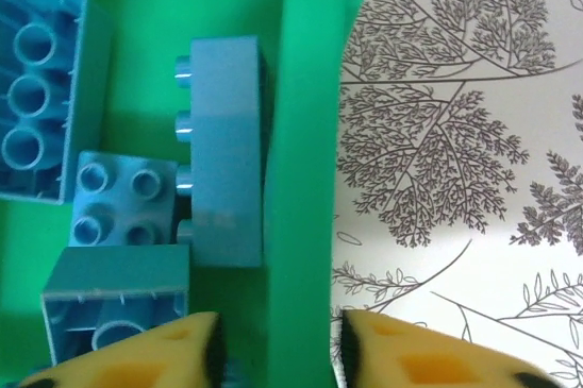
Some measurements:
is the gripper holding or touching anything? It doesn't appear to be holding anything; the two yellow fingertips are open with a gap between them.
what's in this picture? A wrist-camera view of several blue toy bricks lying in a green plastic bin on a plant-patterned white surface, with blurry yellow-and-black gripper fingers at the bottom edge.
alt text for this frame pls Blue toy building blocks in a green bin beside a white surface with a dark leafy branch pattern.
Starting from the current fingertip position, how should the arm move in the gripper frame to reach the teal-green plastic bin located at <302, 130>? Right 0.1 inches, up 1.9 inches and back 0.2 inches.
